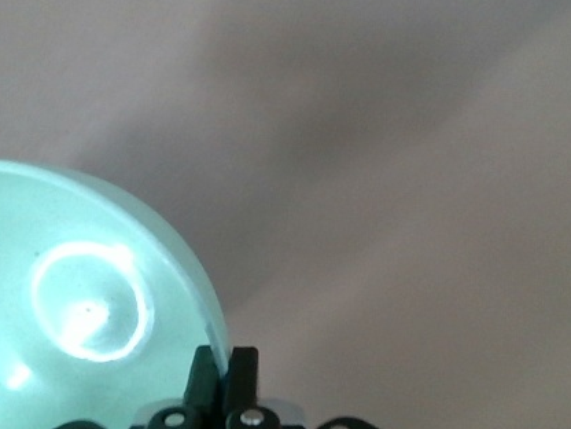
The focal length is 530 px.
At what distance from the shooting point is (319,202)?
12.70 inches

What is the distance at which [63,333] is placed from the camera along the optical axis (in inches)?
8.10

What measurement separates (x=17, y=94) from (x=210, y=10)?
127 millimetres

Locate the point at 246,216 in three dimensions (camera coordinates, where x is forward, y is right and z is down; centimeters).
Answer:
(33.0, -2.4, 0.1)

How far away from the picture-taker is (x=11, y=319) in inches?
7.82

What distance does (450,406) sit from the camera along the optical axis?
388 mm

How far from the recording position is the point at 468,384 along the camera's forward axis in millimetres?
378

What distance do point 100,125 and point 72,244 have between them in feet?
0.45

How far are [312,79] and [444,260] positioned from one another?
0.460ft

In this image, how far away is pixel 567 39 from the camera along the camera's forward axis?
0.27 m

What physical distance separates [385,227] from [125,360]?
178 millimetres

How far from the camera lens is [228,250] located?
342 mm

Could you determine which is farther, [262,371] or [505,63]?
[262,371]

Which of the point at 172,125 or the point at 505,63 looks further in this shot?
the point at 172,125

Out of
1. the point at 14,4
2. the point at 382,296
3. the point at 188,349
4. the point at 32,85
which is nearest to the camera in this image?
the point at 188,349

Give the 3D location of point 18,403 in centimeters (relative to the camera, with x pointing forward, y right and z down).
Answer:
(20.0, -10.1, 7.1)

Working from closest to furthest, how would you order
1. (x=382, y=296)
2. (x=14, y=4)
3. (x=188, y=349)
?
1. (x=188, y=349)
2. (x=14, y=4)
3. (x=382, y=296)

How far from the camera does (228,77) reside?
11.45 inches

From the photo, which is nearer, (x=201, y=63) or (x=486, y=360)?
(x=201, y=63)

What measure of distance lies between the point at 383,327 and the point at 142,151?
19.4cm

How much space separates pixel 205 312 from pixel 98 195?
4.4 centimetres

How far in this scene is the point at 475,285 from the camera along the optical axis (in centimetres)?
34.2

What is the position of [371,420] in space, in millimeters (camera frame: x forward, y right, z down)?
(395, 61, 147)
